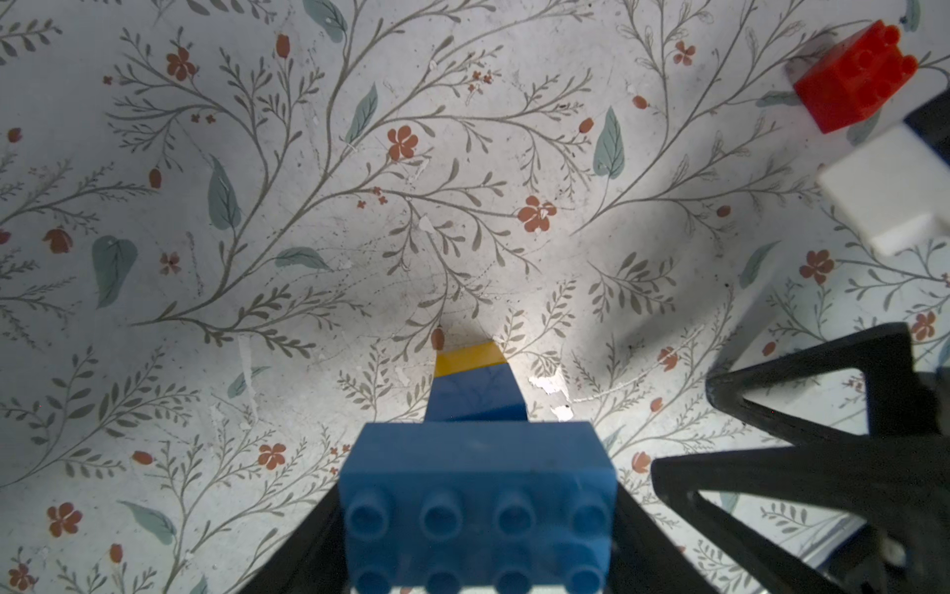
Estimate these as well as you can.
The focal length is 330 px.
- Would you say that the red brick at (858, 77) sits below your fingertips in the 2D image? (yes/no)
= no
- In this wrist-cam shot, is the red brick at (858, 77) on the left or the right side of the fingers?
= right
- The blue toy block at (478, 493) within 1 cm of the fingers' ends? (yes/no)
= no
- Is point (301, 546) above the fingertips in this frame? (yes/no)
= no
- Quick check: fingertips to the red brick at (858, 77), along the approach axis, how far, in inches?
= 5.0
